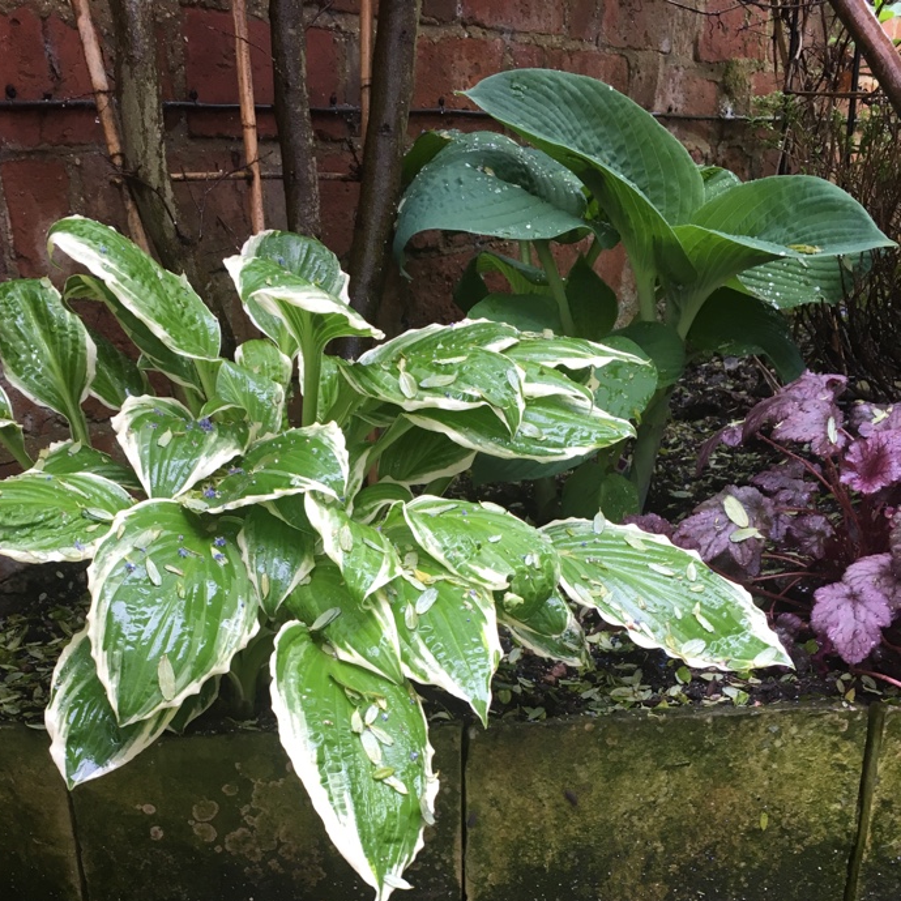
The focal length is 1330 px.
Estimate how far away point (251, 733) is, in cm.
71.6
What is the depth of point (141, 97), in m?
0.795
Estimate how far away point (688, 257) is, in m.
0.799
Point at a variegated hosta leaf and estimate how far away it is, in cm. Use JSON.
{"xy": [357, 756], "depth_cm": 62.3}
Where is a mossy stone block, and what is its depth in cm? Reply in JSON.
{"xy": [661, 840], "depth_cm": 74.1}
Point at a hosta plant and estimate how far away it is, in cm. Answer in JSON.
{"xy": [657, 226], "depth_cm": 78.3}
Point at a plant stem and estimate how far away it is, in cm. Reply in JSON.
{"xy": [555, 286], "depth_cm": 86.6}
